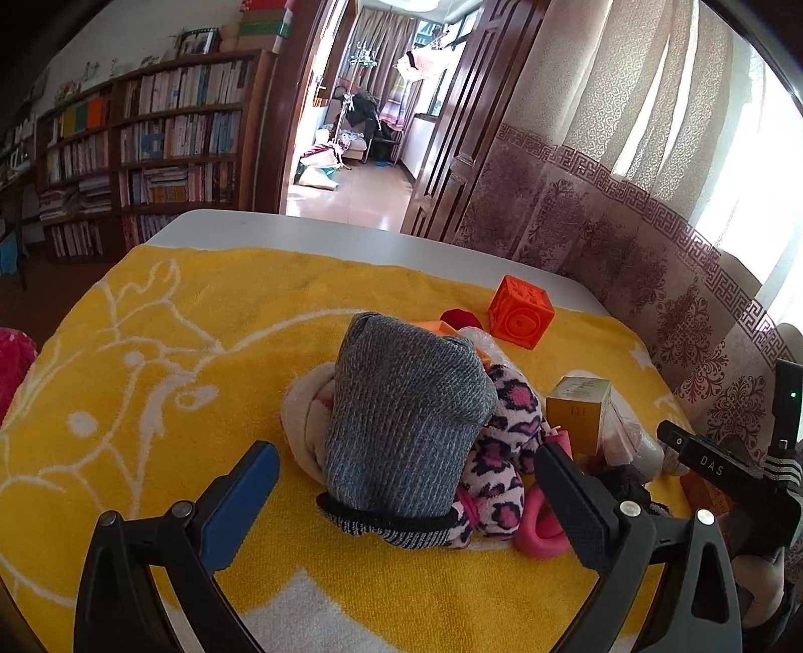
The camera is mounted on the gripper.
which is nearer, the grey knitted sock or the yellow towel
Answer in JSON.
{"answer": "grey knitted sock"}
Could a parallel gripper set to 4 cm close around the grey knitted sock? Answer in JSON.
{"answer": false}
